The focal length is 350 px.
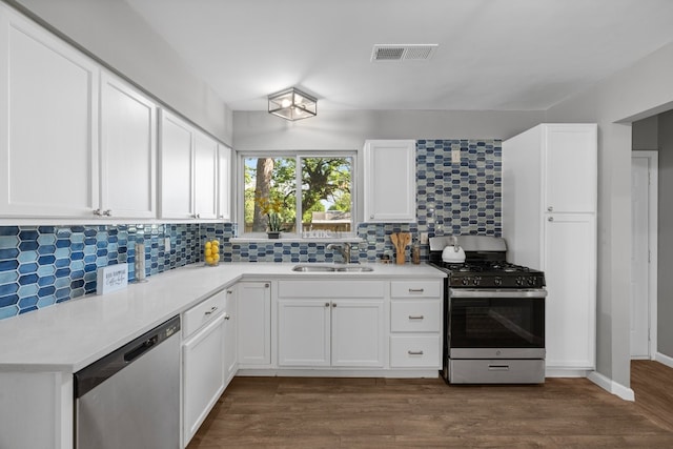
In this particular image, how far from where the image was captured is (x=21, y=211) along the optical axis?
128 cm

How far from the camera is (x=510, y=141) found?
345 cm

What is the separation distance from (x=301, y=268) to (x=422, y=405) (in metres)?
1.55

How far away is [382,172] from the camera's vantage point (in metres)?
3.34

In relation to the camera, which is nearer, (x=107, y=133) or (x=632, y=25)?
(x=107, y=133)

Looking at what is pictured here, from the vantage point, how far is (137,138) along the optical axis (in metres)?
1.99

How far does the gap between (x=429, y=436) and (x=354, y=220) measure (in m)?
2.08

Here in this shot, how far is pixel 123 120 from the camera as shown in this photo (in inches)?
73.2

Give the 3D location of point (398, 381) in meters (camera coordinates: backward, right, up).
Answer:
(-2.98, 0.52, -1.32)

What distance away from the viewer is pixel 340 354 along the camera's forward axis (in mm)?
2971

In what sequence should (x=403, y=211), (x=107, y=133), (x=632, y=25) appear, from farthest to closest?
(x=403, y=211), (x=632, y=25), (x=107, y=133)

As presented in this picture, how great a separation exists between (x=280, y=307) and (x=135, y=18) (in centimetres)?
219

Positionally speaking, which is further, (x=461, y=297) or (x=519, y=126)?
(x=519, y=126)

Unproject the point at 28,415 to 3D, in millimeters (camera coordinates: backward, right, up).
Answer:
(-1113, -969, -603)

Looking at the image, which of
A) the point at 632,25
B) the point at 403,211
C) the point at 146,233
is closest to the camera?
the point at 632,25

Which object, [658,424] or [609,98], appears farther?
[609,98]

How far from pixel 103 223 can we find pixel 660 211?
4.54 metres

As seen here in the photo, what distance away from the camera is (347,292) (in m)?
2.97

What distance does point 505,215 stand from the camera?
11.7 feet

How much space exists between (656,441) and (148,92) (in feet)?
12.2

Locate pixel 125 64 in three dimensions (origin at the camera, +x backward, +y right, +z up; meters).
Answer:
(-1.83, -1.09, 0.83)

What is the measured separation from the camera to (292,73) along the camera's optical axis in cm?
271

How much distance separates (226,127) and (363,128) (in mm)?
1363
